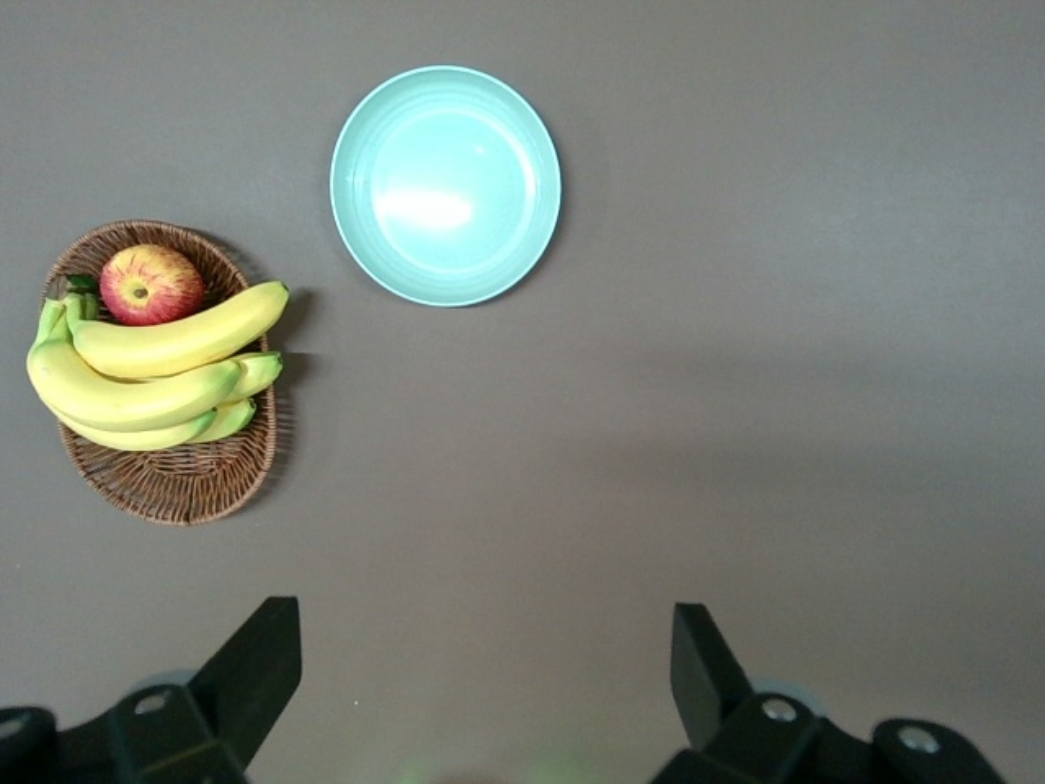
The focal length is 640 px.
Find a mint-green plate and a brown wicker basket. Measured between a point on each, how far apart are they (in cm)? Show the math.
Mint-green plate: pixel (444, 170), depth ≈ 55.4 cm
Brown wicker basket: pixel (193, 482), depth ≈ 60.7 cm
Gap in the image plane ≈ 37.6 cm
Depth gap = 60.7 - 55.4 = 5.3 cm
Total distance = √(gap in the image plane² + depth gap²) = √(37.6² + 5.3²) = 38.0 cm
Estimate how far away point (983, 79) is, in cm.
53.9
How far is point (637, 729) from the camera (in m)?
0.669
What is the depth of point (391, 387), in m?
0.599
